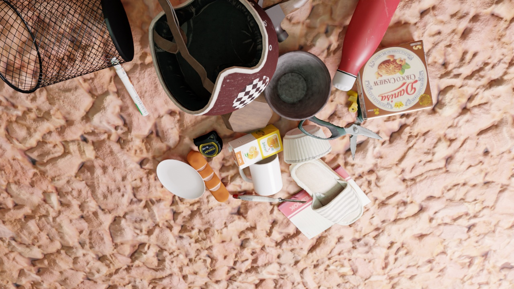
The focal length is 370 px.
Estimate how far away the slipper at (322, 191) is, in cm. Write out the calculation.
Edges: (291, 164), (357, 219)
Real size parallel to the image plane ≈ 21.9 cm
Apparent size = √((357 − 291)² + (219 − 164)²) = 86 px
Depth = focal length × real size ÷ apparent size = 370 × 21.9 ÷ 86 = 94.2 cm
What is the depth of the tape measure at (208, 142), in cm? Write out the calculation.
Edges: (198, 150), (222, 139)
Real size parallel to the image plane ≈ 6.3 cm
Apparent size = √((222 − 198)² + (150 − 139)²) = 26 px
Depth = focal length × real size ÷ apparent size = 370 × 6.3 ÷ 26 = 89.7 cm
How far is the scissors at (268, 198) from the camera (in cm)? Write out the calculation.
Edges: (232, 196), (306, 201)
Real size parallel to the image plane ≈ 18.9 cm
Apparent size = √((306 − 232)² + (201 − 196)²) = 74 px
Depth = focal length × real size ÷ apparent size = 370 × 18.9 ÷ 74 = 94.5 cm
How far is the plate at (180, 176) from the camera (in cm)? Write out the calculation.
Edges: (158, 163), (203, 193)
Real size parallel to the image plane ≈ 13.8 cm
Apparent size = √((203 − 158)² + (193 − 163)²) = 54 px
Depth = focal length × real size ÷ apparent size = 370 × 13.8 ÷ 54 = 94.6 cm
